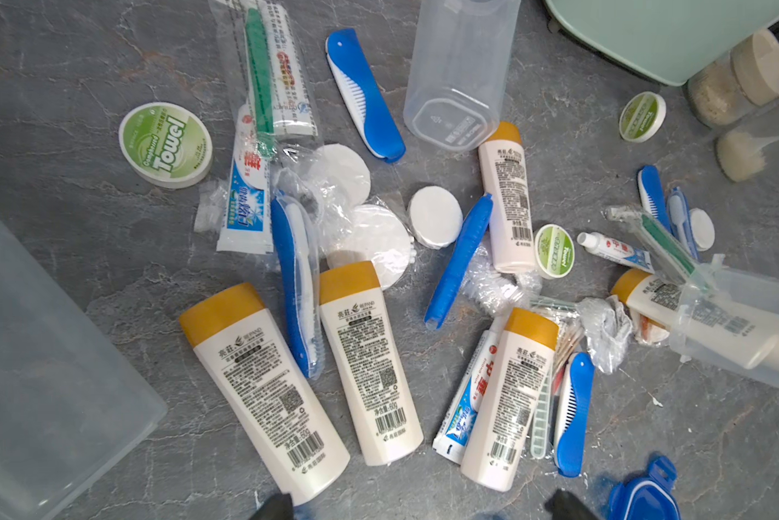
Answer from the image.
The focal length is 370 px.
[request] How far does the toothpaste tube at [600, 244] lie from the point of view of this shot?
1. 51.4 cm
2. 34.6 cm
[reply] 2
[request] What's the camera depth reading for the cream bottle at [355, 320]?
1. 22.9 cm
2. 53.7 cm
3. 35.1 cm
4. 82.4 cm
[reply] 1
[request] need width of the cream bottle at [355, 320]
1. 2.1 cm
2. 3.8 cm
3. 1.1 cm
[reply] 2
